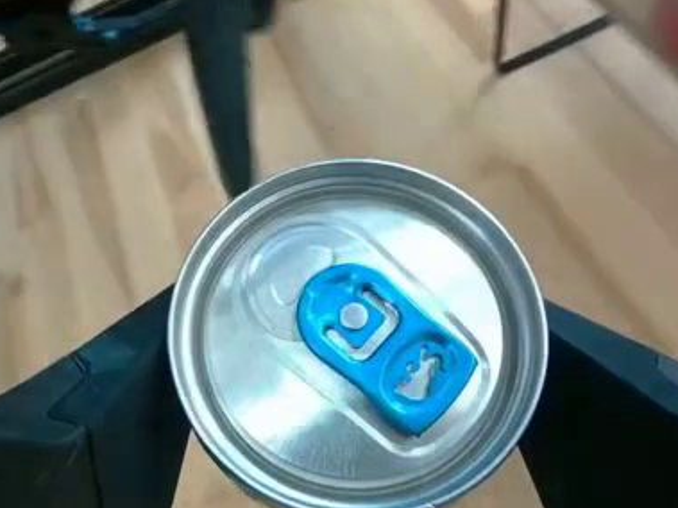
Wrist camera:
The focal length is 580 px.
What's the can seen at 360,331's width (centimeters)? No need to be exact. about 5 centimeters
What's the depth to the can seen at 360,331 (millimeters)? about 80 millimeters
